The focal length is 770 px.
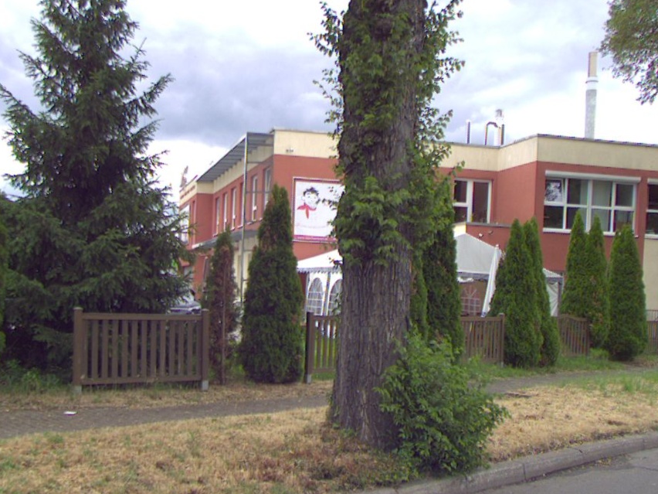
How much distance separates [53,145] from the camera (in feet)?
36.5

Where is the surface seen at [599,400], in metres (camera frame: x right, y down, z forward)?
(3.70, 2.05, 10.94)

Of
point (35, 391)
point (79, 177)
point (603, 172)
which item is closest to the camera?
point (35, 391)

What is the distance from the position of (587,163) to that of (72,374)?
22509mm

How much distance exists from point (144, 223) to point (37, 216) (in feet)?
5.64

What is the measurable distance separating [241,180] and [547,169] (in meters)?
12.4

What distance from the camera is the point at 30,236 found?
10.5m

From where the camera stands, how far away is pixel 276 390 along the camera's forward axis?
1125 centimetres

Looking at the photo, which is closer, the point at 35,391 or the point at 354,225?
the point at 354,225

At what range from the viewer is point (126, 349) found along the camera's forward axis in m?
9.99

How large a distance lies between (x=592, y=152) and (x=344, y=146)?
2346 centimetres

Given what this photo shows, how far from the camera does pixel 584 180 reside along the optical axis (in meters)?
28.7

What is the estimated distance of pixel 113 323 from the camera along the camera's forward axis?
11.6 metres

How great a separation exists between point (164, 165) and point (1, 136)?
2.52 m

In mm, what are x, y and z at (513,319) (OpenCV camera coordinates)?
(3776, 1478, 16378)

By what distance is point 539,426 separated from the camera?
8564 millimetres

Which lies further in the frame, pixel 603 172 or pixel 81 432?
pixel 603 172

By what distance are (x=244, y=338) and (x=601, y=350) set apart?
12602 millimetres

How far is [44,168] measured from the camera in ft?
38.8

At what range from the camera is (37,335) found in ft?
32.7

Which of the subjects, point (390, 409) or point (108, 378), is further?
point (108, 378)

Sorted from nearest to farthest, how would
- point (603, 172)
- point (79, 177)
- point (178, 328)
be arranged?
point (178, 328)
point (79, 177)
point (603, 172)

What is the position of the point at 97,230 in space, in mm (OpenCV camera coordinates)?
(-3425, -244, 11077)
